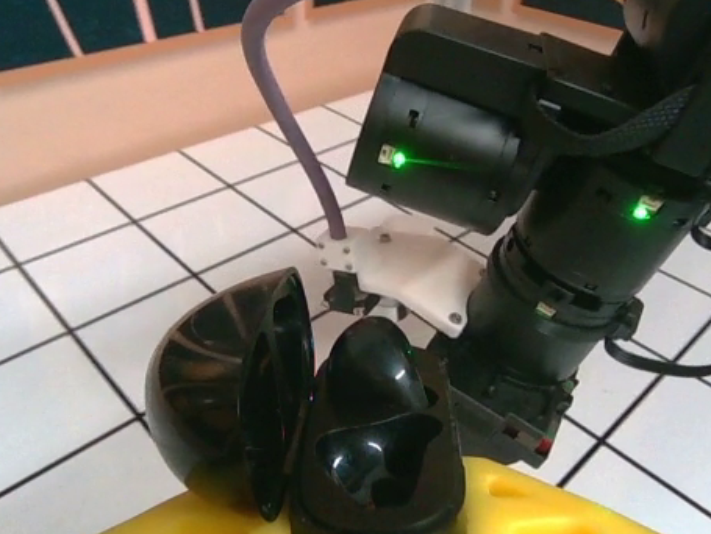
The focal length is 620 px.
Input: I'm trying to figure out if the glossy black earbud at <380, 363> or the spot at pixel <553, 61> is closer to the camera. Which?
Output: glossy black earbud at <380, 363>
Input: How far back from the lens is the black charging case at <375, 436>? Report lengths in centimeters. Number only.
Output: 8.0
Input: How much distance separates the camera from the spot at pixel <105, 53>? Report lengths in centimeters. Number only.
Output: 57.5
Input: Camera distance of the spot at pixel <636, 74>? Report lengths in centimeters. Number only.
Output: 20.9
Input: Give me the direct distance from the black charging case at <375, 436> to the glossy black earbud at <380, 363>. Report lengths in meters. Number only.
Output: 0.011
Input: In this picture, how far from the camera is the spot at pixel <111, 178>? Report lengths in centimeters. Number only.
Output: 60.5
